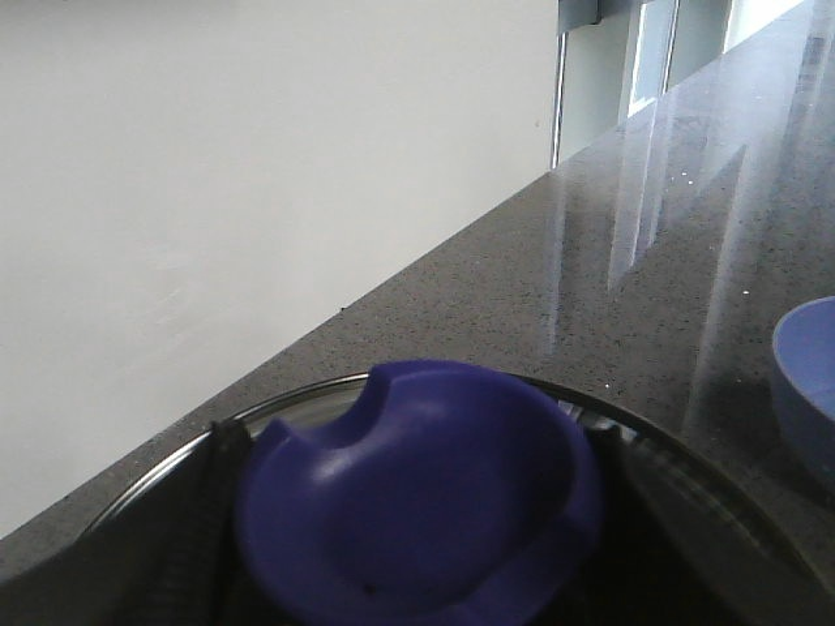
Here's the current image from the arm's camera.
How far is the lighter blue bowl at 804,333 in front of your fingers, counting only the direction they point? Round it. 22 cm.
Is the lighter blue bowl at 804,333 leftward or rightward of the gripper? Right.
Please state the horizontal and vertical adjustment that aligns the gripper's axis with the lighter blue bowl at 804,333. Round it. Right 21 cm; down 8 cm.
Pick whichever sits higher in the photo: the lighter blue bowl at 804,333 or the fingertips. The lighter blue bowl at 804,333.
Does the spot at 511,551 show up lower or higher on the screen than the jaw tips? Lower.
